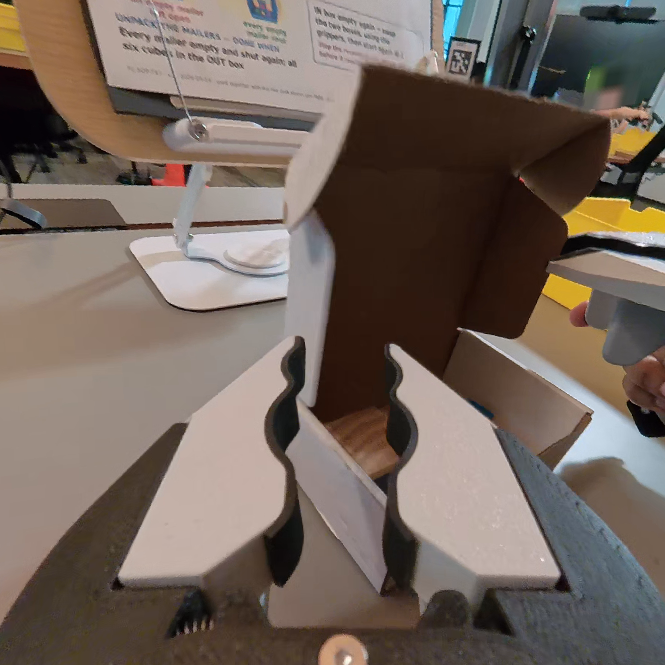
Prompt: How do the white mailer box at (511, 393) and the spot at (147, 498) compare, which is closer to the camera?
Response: The spot at (147, 498).

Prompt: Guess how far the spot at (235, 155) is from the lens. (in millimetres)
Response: Approximately 313mm.

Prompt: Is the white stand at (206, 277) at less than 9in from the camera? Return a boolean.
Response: False

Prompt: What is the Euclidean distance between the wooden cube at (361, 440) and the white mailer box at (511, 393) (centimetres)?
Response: Approximately 11.0cm.

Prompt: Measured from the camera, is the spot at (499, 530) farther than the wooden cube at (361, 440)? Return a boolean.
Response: False

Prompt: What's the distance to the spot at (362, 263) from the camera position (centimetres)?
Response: Approximately 19.5cm.

